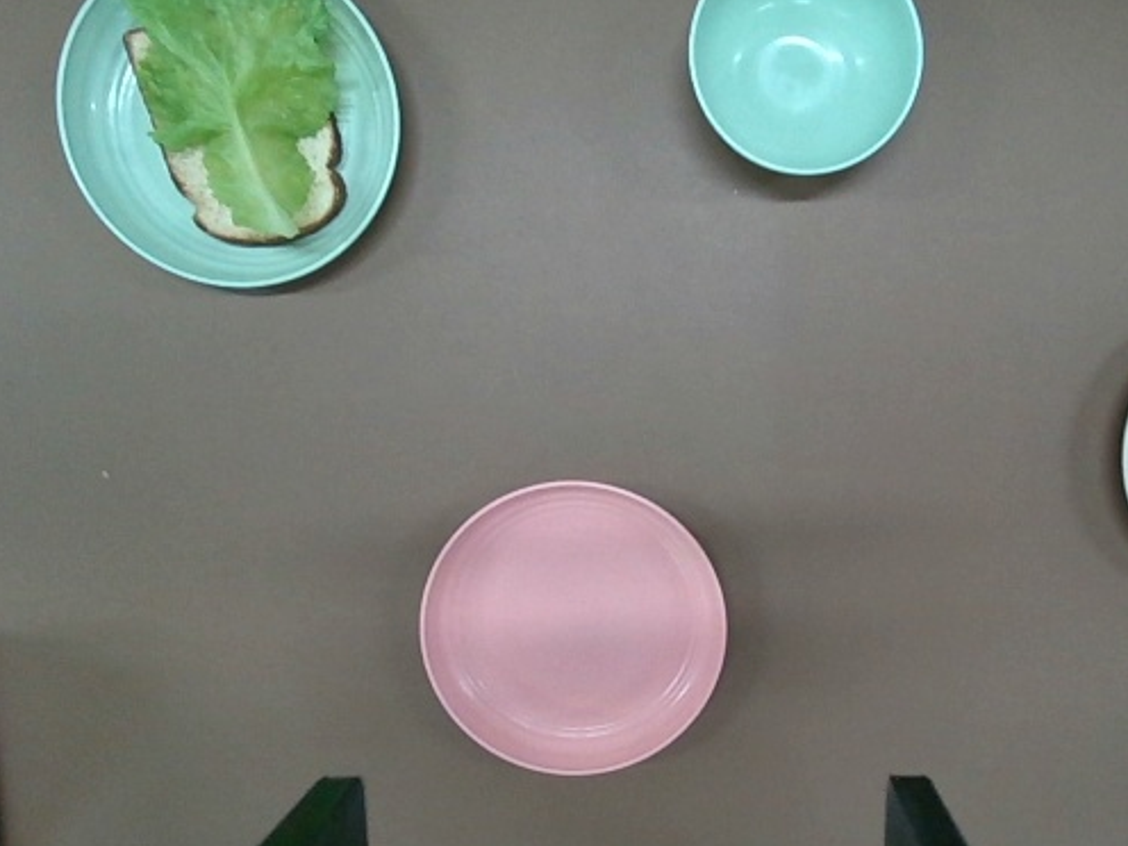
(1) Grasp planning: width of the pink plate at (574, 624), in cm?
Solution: 19.6
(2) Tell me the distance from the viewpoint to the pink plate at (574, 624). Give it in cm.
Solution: 59.3
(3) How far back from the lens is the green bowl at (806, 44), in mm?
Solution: 536
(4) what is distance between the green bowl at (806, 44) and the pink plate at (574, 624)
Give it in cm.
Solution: 39.7
